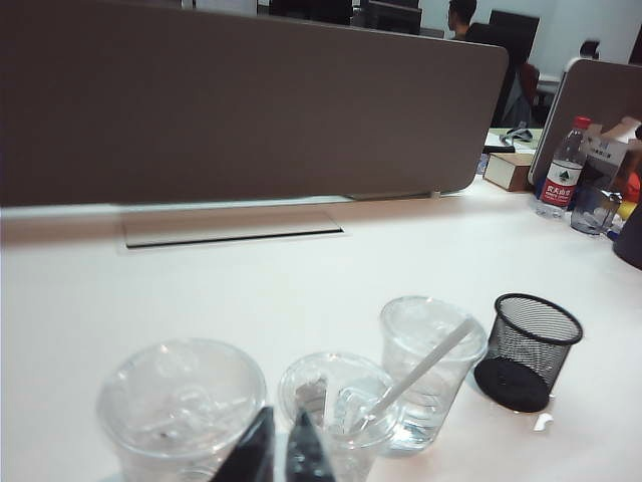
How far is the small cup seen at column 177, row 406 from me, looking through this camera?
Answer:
Looks like 26.4 cm.
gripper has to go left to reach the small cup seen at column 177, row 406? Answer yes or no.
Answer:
Yes
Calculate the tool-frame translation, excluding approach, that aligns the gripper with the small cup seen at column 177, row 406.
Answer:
It's 8.0 cm left and 13.2 cm down in the gripper's frame.
